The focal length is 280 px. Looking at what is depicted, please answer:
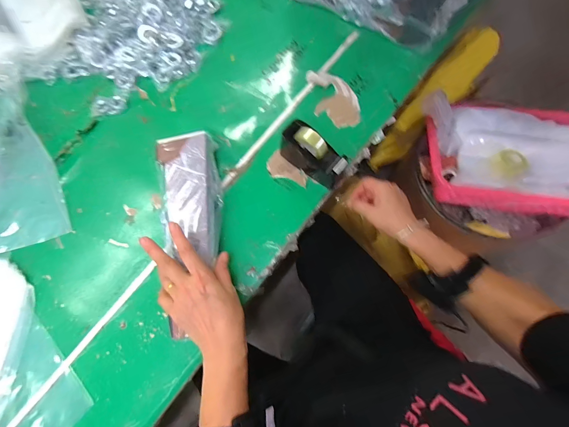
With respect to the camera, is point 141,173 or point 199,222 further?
point 141,173

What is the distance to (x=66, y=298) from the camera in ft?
1.430

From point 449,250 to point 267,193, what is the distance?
28.4cm

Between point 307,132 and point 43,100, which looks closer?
point 307,132

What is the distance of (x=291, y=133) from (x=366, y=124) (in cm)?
15.3

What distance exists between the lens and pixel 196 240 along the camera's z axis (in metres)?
0.408

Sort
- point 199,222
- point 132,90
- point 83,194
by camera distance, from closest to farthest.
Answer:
point 199,222 → point 83,194 → point 132,90

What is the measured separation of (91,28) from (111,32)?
50 mm

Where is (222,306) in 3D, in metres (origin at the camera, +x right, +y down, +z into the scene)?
(-0.077, 0.116, 0.347)

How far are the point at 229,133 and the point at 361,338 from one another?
0.469 meters

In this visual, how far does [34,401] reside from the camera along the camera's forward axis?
39.6cm

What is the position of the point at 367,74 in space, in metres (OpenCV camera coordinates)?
(0.157, -0.263, 0.527)

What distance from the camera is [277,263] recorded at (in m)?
0.442

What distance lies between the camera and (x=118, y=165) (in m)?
0.492

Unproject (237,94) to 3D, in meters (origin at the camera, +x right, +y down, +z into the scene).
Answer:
(-0.091, -0.229, 0.532)

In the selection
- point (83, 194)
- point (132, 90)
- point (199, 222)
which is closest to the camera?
point (199, 222)

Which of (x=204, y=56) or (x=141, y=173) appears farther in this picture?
(x=204, y=56)

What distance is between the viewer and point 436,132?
60.2cm

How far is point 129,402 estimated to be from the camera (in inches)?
15.39

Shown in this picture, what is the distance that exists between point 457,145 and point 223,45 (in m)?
0.534

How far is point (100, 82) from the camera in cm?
54.1

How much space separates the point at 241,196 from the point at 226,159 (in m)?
0.075

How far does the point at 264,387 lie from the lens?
532mm
